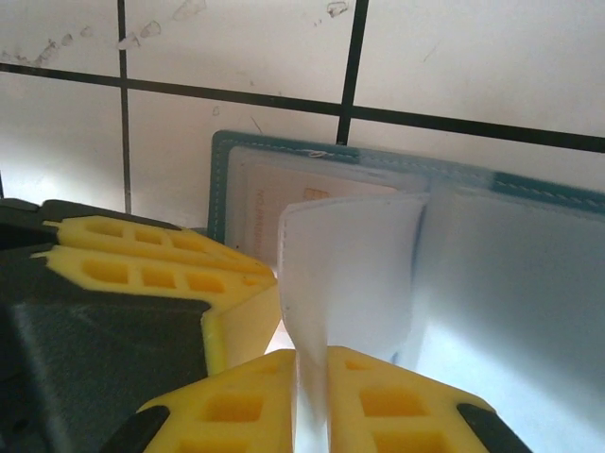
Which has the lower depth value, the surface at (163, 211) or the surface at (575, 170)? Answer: The nearer one is the surface at (575, 170).
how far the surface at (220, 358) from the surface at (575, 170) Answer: Straight line: 4.2 inches.
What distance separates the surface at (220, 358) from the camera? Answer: I'd say 3.4 inches.
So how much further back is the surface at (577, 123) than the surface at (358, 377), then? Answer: About 1.0 inches further away.
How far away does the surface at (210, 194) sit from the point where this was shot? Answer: The surface at (210, 194) sits about 6.0 inches away.
